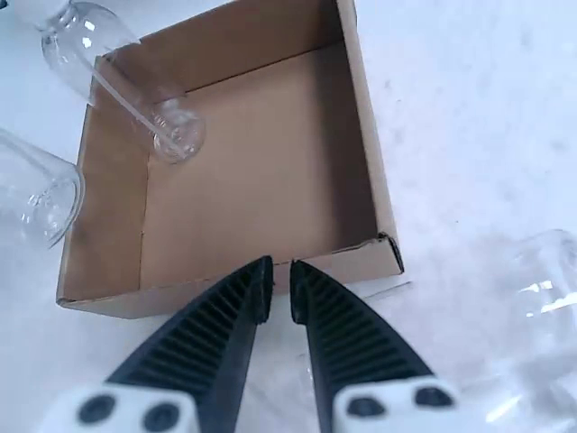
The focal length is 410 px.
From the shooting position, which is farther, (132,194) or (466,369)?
(132,194)

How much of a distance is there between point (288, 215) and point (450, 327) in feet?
0.329

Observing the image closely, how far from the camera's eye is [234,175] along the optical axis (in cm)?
25.0

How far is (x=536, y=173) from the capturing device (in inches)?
7.61

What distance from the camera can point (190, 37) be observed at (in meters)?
0.249

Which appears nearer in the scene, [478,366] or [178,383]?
[178,383]

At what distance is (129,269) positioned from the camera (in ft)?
0.771

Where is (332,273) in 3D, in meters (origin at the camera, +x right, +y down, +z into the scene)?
(0.016, 0.025, 0.180)

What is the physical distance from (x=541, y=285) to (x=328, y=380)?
13.1cm

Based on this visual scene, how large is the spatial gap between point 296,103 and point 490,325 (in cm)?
16.6

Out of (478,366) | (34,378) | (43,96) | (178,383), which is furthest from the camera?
(43,96)

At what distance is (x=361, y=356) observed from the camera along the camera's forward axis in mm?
92

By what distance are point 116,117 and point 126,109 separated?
0.033 feet

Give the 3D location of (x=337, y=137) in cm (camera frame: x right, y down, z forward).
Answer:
(2.4, -4.6, 23.7)

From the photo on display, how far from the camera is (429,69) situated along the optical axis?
0.235 metres

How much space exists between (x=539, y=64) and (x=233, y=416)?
0.225m

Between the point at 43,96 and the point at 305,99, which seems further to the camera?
the point at 43,96

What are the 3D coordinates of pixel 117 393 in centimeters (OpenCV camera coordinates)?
(-3.3, 3.3, 7.6)

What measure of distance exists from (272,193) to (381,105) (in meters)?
0.081

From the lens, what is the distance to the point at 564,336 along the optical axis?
0.539 feet

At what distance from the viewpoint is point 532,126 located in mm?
203

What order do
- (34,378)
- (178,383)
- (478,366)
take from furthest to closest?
(34,378) > (478,366) > (178,383)

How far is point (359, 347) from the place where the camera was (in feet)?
0.313
